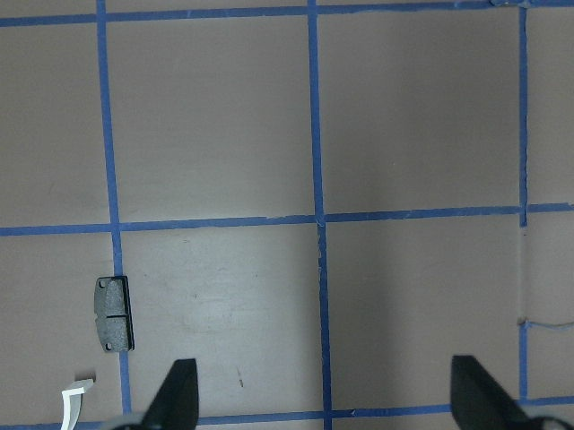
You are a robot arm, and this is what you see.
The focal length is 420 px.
Query: In order to align with the blue tape grid seen at 324,295, should the arm translate left or right?
Result: right
Query: What distance along the pointing axis separates the jaws from the blue tape grid seen at 324,295? (Unit: inches) A rough figure will do. Don't use digits.
Result: thirteen inches
